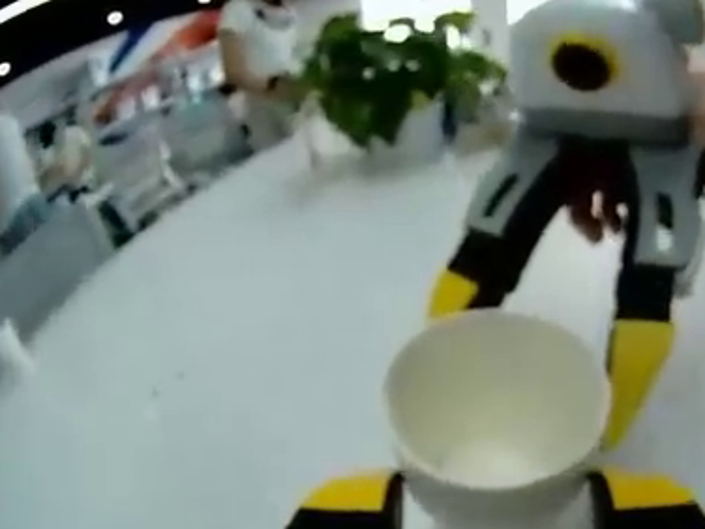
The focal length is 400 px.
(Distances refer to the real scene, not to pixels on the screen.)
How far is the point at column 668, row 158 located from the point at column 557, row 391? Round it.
Close to 4 in.
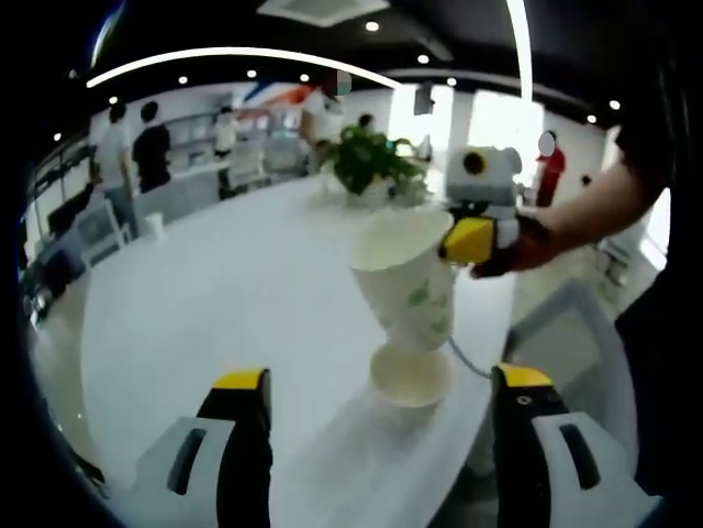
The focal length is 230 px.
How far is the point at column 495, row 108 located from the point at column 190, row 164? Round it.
Close to 248 in.
